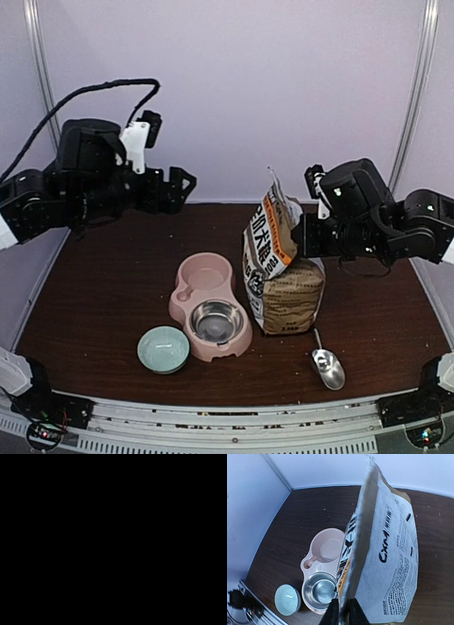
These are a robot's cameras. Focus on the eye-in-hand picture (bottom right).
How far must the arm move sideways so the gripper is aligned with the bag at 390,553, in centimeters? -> 5.9 cm right
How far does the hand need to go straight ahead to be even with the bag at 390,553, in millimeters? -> 61 mm
